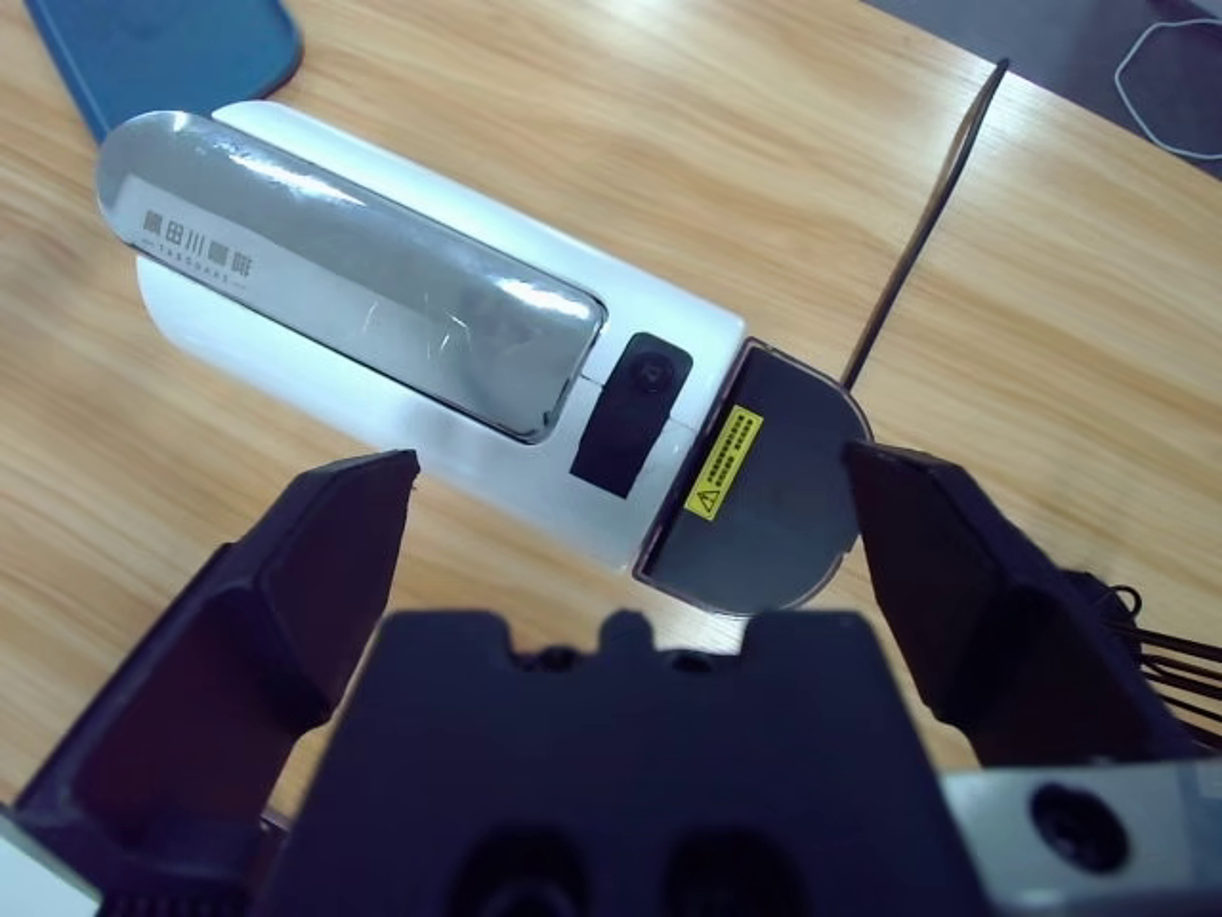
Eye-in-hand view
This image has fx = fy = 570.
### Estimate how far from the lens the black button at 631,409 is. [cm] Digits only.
16.8

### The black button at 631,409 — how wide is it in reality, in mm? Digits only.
20

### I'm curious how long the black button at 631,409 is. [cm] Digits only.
4.8

